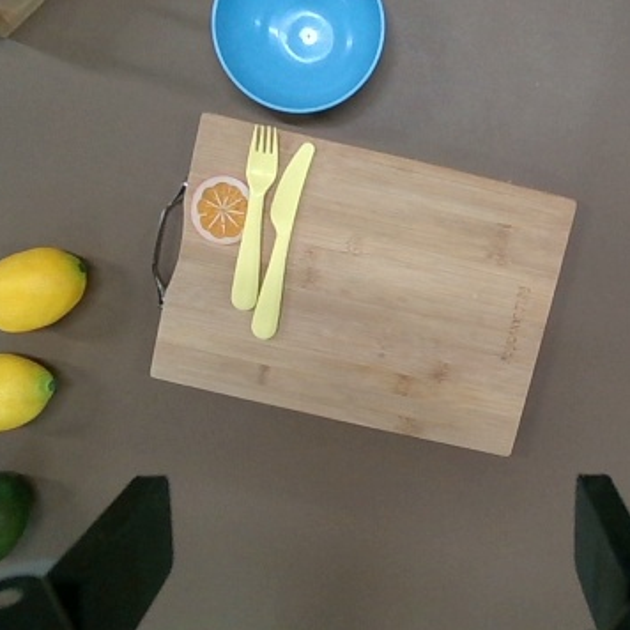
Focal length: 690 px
Question: Would you mind estimating how wide the orange at (222, 195) is?
A: 0.9 inches
B: 1.8 inches
Answer: B

Question: How far does the orange at (222, 195) lie from the point of view of this shot?
A: 35.3 inches
B: 22.8 inches
C: 9.6 inches
D: 14.8 inches
Answer: B

Question: Can you measure the cutting board at (422, 266) to the orange at (222, 195)?
A: 10.2 inches
B: 4.9 inches
C: 3.4 inches
D: 7.1 inches
Answer: D

